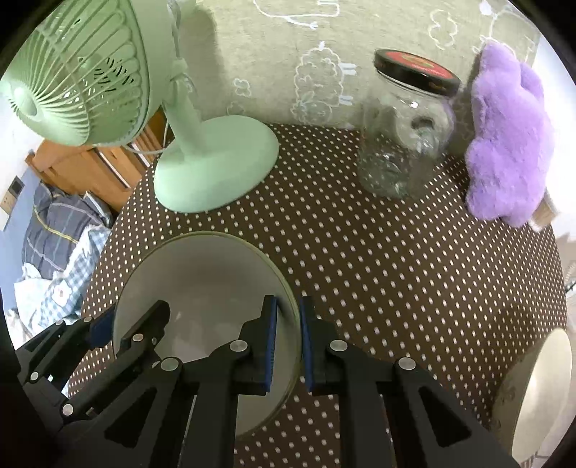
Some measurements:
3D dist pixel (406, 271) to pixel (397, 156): 10 cm
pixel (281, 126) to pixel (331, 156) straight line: 9 cm
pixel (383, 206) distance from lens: 21 cm
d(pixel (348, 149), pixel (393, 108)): 13 cm
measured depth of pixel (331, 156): 25 cm
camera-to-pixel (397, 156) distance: 15 cm
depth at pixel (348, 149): 25 cm
